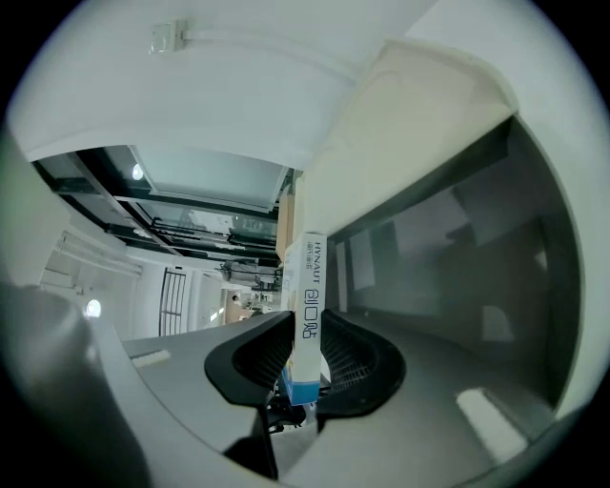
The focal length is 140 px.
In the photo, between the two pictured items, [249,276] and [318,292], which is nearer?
[318,292]

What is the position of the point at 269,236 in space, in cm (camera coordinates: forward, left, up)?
(199.5, 53.4, 5.8)

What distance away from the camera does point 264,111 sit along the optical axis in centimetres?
32.7

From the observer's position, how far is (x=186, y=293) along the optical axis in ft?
10.96

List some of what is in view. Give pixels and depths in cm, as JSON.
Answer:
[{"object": "package", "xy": [312, 281], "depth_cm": 10.6}]

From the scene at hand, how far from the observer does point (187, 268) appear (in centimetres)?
313.5

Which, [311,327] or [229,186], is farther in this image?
[229,186]

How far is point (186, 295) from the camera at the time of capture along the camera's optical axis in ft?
10.88

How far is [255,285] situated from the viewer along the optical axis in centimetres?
277.9

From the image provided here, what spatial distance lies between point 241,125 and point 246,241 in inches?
71.15

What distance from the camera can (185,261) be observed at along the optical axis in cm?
297.8

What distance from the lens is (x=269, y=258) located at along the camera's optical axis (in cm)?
289.6

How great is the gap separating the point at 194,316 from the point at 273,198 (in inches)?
174.18

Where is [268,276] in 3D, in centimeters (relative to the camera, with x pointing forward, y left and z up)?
(326.7, 91.0, -84.6)

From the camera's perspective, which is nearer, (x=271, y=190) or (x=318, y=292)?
(x=318, y=292)

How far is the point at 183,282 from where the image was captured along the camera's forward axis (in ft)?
11.22

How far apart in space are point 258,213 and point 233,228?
0.56m

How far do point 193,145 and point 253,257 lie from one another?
2601 millimetres
